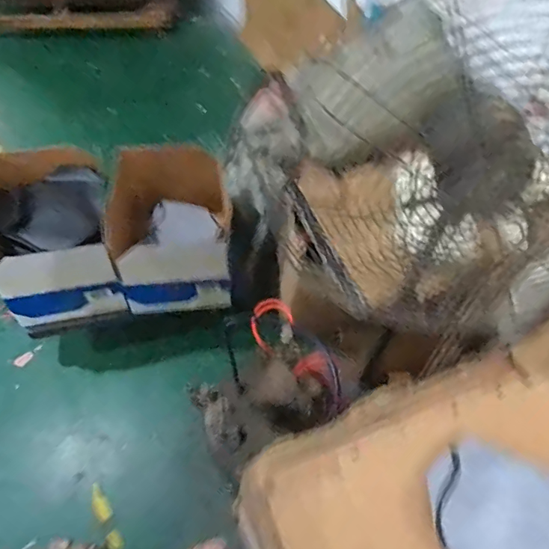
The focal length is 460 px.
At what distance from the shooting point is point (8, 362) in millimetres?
1666

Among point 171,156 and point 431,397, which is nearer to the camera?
point 431,397

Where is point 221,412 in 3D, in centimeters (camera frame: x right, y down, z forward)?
(-12.6, 33.3, 110.7)

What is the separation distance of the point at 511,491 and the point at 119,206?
4.728 ft

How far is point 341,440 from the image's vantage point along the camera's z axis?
76.3 cm

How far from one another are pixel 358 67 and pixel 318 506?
1.143 m

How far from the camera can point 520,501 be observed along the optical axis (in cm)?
62.8

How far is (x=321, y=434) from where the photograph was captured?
2.556 feet

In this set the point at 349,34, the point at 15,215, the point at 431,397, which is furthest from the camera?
the point at 349,34

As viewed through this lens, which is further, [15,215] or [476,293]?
[15,215]

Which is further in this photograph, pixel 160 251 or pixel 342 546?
pixel 160 251

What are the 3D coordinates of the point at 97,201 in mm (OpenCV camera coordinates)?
(-576, -239, 1527)

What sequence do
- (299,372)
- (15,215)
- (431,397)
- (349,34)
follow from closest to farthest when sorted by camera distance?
(431,397), (299,372), (15,215), (349,34)

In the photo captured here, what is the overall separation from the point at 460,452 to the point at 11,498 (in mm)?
1404

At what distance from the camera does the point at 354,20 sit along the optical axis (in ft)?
6.094

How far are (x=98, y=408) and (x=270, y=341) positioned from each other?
0.796 m

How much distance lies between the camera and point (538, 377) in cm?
79.1

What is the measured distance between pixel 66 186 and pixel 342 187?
2.869 feet

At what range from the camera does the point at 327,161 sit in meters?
1.402

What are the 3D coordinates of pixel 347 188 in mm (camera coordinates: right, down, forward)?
(226, -267, 1415)

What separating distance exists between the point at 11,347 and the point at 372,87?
4.951 feet

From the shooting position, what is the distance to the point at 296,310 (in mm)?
1386

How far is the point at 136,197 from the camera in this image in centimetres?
165.3
